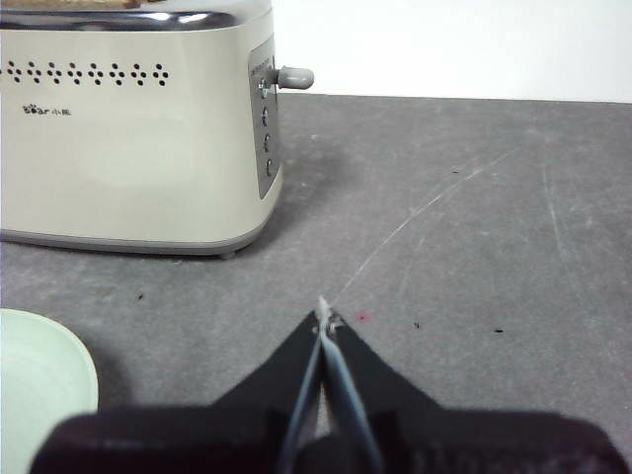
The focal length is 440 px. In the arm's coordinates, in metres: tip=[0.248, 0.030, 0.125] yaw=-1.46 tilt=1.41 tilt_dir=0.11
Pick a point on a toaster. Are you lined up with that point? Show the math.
Toaster: at (138, 128)
Where the gripper would land if lowered vertically: below the image
Offset right in the image ≈ -0.120 m
Offset up in the image ≈ 0.181 m
Image right, in the arm's axes = (cos(yaw), sin(yaw)) = (cos(-1.46), sin(-1.46)) = (0.111, -0.994)
Image up, in the arm's axes = (-sin(yaw), cos(yaw)) = (0.994, 0.111)
Move = offset right * image right + offset up * image up = -0.120 * (0.111, -0.994) + 0.181 * (0.994, 0.111) = (0.167, 0.139) m
Target = tip + move = (0.248, 0.030) + (0.167, 0.139) = (0.415, 0.169) m
Distance to move = sqrt(0.167^2 + 0.139^2) = 0.217 m
Lined up (within 0.02 m)? 0.217 >= 0.02, so no
